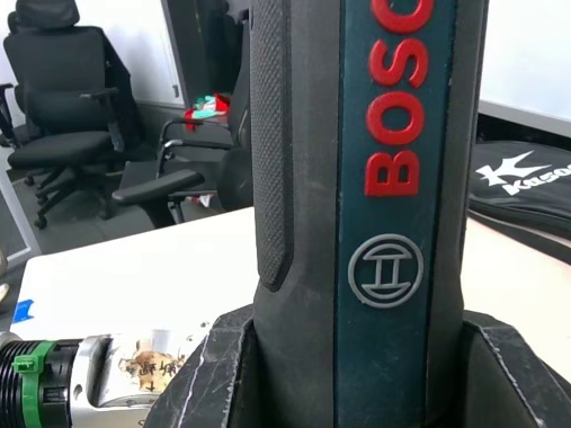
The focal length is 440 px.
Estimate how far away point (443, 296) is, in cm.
7.1
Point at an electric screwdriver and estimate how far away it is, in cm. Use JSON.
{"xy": [364, 87], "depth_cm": 6.0}
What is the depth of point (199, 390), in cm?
6.2
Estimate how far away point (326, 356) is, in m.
0.070
